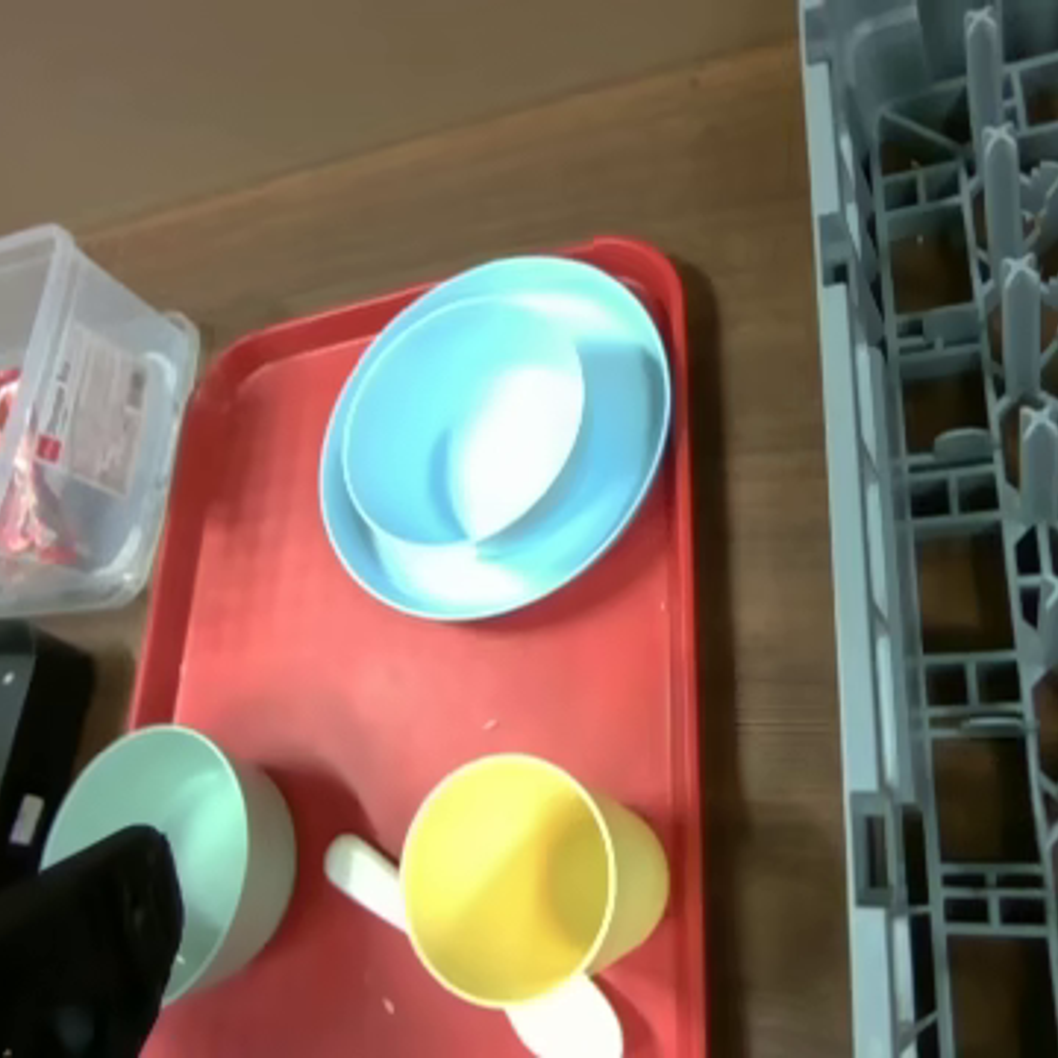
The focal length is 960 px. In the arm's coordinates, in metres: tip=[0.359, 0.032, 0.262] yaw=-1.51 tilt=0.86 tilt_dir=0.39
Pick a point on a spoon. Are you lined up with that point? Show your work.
Spoon: pixel (577, 1012)
Going straight down, the gripper lands at: (866, 895)
Offset right in the picture: about -0.121 m
Offset up in the picture: about -0.041 m
Picture right, in the arm's axes = (cos(yaw), sin(yaw)) = (cos(-1.51), sin(-1.51)) = (0.061, -0.998)
Picture up, in the arm's axes = (-sin(yaw), cos(yaw)) = (0.998, 0.061)
Move = offset right * picture right + offset up * picture up = -0.121 * (0.061, -0.998) + (-0.041) * (0.998, 0.061) = (-0.048, 0.118) m
Target = tip + move = (0.359, 0.032) + (-0.048, 0.118) = (0.311, 0.150) m
Distance to move = sqrt((-0.048)^2 + 0.118^2) = 0.127 m
Lined up (within 0.02 m)? 0.127 >= 0.02, so no
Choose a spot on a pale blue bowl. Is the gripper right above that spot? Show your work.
Pale blue bowl: pixel (454, 583)
Going straight down, the gripper lands at: (866, 895)
Offset right in the picture: about -0.189 m
Offset up in the picture: about 0.134 m
Picture right, in the arm's axes = (cos(yaw), sin(yaw)) = (cos(-1.51), sin(-1.51)) = (0.061, -0.998)
Picture up, in the arm's axes = (-sin(yaw), cos(yaw)) = (0.998, 0.061)
Move = offset right * picture right + offset up * picture up = -0.189 * (0.061, -0.998) + 0.134 * (0.998, 0.061) = (0.122, 0.197) m
Target = tip + move = (0.359, 0.032) + (0.122, 0.197) = (0.481, 0.229) m
Distance to move = sqrt(0.122^2 + 0.197^2) = 0.232 m
Lined up (within 0.02 m)? 0.232 >= 0.02, so no
